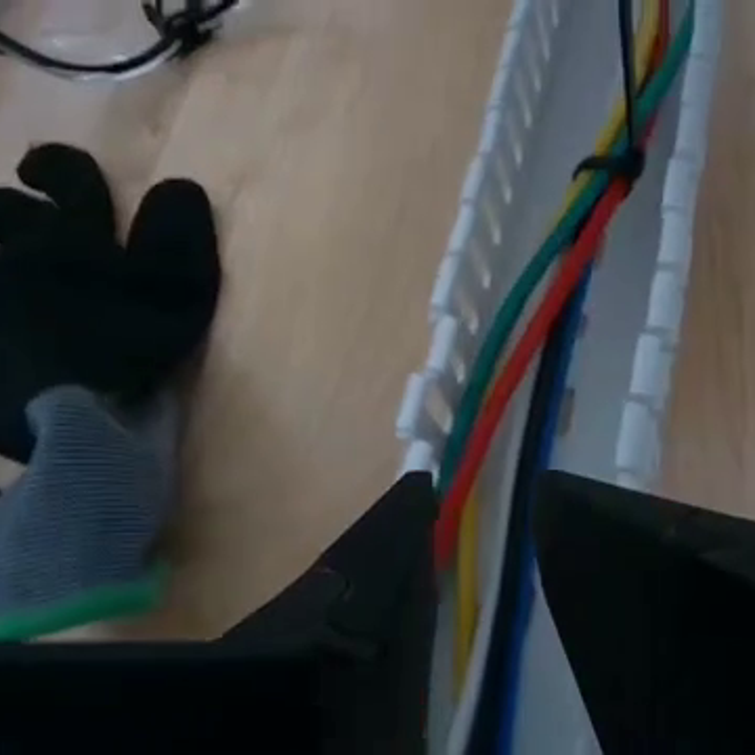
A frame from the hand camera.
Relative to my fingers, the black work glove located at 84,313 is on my left.
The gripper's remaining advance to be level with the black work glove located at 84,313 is 9.7 centimetres.
